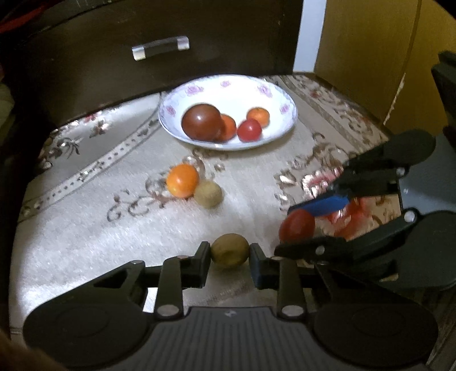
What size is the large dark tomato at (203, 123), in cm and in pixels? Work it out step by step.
Real size ≈ 4.0 cm
Opposite edges: (185, 111), (219, 133)
Size in the image = √((219 - 185)² + (133 - 111)²) = 40 px
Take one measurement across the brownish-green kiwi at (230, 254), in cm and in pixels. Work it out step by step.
Real size ≈ 2.4 cm
Opposite edges: (228, 233), (232, 268)
Size in the image = √((232 - 228)² + (268 - 233)²) = 35 px
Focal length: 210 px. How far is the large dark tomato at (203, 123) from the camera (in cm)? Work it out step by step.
Distance from the camera = focal length × real size / size in the image = 210 × 4.0 / 40 = 21.0 cm
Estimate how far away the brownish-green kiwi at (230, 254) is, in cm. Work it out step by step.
Distance from the camera = focal length × real size / size in the image = 210 × 2.4 / 35 = 14.4 cm
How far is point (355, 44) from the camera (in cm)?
54.4
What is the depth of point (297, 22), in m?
0.29
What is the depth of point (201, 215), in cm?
19.8
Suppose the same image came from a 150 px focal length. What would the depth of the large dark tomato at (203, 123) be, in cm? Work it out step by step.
Distance from the camera = focal length × real size / size in the image = 150 × 4.0 / 40 = 15.0 cm
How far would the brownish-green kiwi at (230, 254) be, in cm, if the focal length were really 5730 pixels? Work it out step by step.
Distance from the camera = focal length × real size / size in the image = 5730 × 2.4 / 35 = 392.9 cm
